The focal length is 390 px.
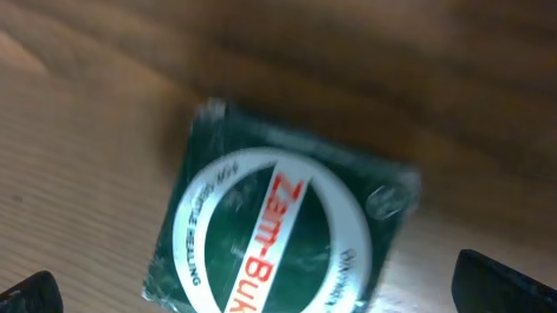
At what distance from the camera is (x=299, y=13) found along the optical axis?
0.124m

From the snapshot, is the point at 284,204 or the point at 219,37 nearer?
the point at 284,204

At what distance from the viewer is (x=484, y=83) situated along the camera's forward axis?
0.378ft

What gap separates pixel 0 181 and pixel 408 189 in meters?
0.162

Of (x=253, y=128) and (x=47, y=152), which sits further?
(x=47, y=152)

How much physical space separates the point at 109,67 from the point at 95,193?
0.161ft

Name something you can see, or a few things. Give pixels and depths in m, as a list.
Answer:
- green Zam-Buk box (278,235): 0.105 m

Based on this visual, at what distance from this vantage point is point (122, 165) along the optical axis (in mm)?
142

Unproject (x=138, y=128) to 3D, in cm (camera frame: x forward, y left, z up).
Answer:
(13.9, 5.2, 1.1)

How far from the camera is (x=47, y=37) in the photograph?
14.5 cm

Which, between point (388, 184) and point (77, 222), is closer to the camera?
point (388, 184)

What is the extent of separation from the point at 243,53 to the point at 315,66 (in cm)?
2.5

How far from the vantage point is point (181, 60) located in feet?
0.439

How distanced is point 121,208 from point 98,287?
3.5 centimetres

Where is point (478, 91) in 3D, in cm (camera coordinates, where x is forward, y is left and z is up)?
(11.6, -5.8, 1.9)

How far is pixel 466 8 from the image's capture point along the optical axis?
11.5 centimetres

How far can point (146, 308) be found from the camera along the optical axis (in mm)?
144

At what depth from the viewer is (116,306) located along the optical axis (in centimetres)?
14.7
